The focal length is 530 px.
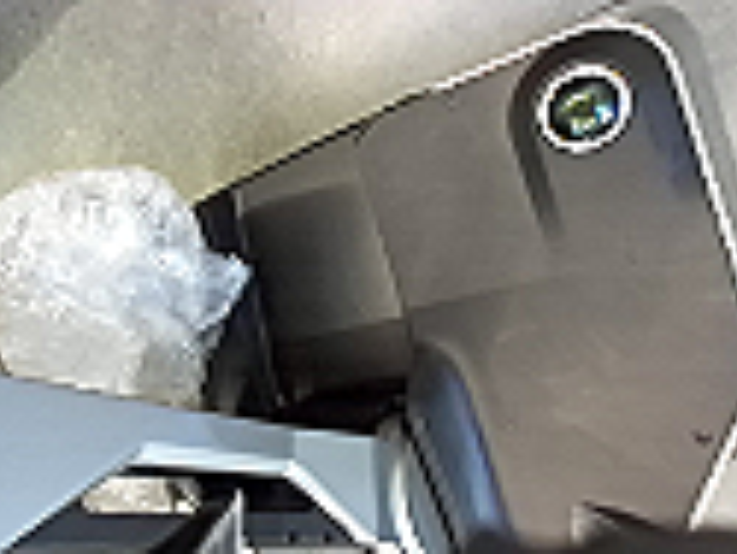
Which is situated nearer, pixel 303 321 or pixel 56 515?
pixel 56 515

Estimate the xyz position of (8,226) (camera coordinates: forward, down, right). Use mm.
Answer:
(410, -40, -289)

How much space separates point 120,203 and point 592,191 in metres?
0.36

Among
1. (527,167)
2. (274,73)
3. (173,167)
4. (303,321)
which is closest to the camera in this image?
(527,167)

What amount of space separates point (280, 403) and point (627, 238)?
375 mm

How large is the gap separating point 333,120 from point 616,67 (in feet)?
1.49

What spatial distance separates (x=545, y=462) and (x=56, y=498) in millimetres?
328

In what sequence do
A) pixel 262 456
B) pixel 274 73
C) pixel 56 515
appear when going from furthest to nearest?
pixel 274 73 → pixel 262 456 → pixel 56 515

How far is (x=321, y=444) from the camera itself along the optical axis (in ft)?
1.18

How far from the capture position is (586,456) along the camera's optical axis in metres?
0.39

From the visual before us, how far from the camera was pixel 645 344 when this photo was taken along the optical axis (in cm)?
36.7

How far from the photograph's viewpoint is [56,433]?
21.9 centimetres

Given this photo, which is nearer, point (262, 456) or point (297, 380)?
point (262, 456)

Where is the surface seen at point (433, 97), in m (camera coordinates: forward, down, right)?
(0.404, -0.135, 0.048)

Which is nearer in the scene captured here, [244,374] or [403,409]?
[403,409]

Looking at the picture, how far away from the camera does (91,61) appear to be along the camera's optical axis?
2.961 ft

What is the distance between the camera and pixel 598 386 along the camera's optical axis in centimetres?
38.4

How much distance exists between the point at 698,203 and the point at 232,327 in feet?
1.39

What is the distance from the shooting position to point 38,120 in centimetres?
102.2

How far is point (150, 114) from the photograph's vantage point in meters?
0.88

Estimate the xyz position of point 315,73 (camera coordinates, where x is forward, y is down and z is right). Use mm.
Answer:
(728, -280, -74)

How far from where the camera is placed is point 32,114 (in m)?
1.02

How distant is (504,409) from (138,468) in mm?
266
